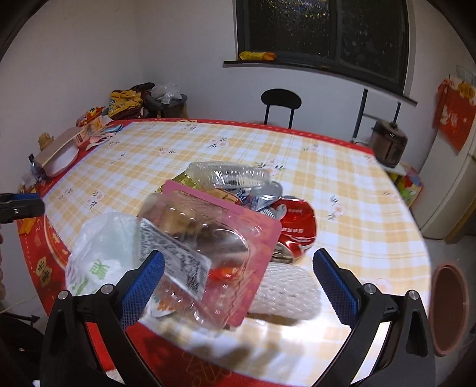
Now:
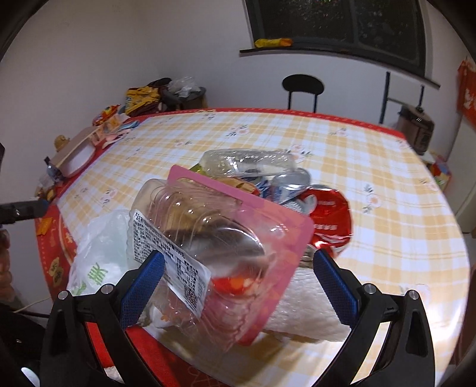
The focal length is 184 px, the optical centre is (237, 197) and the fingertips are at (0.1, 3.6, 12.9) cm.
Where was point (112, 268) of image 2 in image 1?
[114, 264]
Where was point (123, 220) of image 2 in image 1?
[120, 221]
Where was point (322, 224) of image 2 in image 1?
[291, 228]
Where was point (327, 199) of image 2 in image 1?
[296, 208]
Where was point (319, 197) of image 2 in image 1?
[289, 206]
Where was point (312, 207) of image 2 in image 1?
[282, 214]
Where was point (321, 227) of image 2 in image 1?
[291, 230]
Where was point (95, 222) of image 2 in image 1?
[91, 223]
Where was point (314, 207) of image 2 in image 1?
[284, 214]
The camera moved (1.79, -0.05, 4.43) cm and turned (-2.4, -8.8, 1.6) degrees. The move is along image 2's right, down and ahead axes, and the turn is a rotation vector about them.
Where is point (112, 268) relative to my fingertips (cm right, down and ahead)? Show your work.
Same point in image 1: (114, 264)
Lens distortion: significant, but it mostly cancels in the depth
Corrected for the turn = (114, 264) rotated by (2.4, 8.8, -1.6) degrees = (154, 253)
Parallax in x = 154 - 112 = 42 px
Pixels from centre = 154 - 237 = -83 px
Depth = (focal length * move right - pixels from centre * move ahead) / parallax = (184 * 1.79 - (-83) * 4.43) / 42 = (329.36 - (-367.69)) / 42 = 697.05 / 42 = 16.6 cm
Right of the camera: about -14.5 cm
Down from the camera: about 8.3 cm
From the fingertips = (right, down, depth) - fingertips = (-14.5, 8.3, 16.6) - (0.1, 3.6, 12.9) = (-14.6, 4.7, 3.7) cm
If I closed now, would that point be between the fingertips? no
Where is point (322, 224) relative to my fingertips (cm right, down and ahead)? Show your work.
Same point in image 1: (291, 228)
Lens distortion: small
Corrected for the turn = (291, 228) rotated by (2.4, 8.8, -1.6) degrees = (324, 220)
Parallax in y = 220 - 224 = -4 px, too small to triangulate
Estimated depth: about 19.9 cm
Right of the camera: about 10.0 cm
Down from the camera: about 3.1 cm
From the fingertips = (right, down, depth) - fingertips = (10.0, 3.1, 19.9) - (0.1, 3.6, 12.9) = (9.9, -0.5, 7.0) cm
If I closed now, would that point be between the fingertips? no
